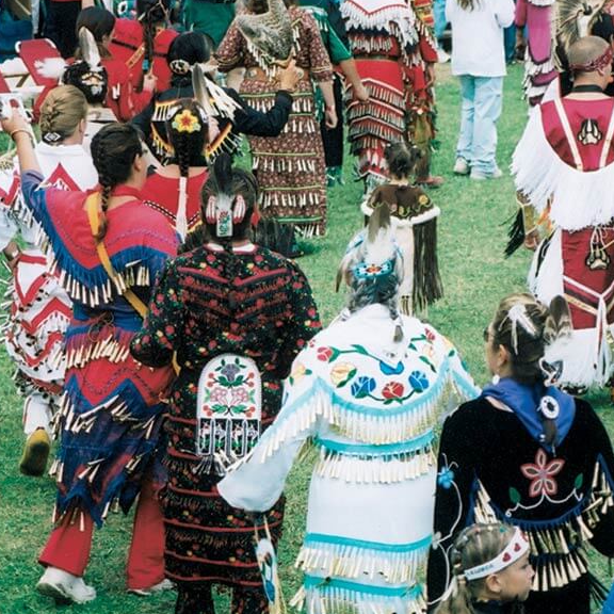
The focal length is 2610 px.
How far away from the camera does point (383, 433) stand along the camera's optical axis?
6985 mm

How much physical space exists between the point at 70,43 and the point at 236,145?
1051 centimetres

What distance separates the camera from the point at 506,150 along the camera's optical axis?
21513 millimetres

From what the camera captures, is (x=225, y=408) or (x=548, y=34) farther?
(x=548, y=34)

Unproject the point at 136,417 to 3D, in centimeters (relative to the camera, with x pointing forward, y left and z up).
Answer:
(867, 56, -37)

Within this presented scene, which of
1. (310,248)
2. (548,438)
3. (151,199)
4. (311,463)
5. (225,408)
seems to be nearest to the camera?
(548,438)

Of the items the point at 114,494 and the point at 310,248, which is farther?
the point at 310,248

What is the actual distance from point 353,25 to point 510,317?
1117 cm

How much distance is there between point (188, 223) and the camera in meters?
9.42

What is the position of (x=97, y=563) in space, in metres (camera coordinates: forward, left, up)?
(9.62, 0.77, -0.94)

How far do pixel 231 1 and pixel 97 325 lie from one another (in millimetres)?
11678

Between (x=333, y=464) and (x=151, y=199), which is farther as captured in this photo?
(x=151, y=199)

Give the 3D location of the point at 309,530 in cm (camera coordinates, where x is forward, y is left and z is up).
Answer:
(715, -1, -61)

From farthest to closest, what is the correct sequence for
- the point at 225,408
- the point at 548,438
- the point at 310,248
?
the point at 310,248, the point at 225,408, the point at 548,438

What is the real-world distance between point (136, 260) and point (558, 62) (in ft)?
16.9

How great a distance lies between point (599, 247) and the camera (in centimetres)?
1144

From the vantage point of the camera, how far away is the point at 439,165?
2069 centimetres

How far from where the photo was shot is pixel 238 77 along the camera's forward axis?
632 inches

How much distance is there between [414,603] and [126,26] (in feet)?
30.6

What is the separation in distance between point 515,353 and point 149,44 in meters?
9.47

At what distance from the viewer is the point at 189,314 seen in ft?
25.0

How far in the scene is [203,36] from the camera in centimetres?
1158

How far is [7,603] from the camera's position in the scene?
9.12 meters
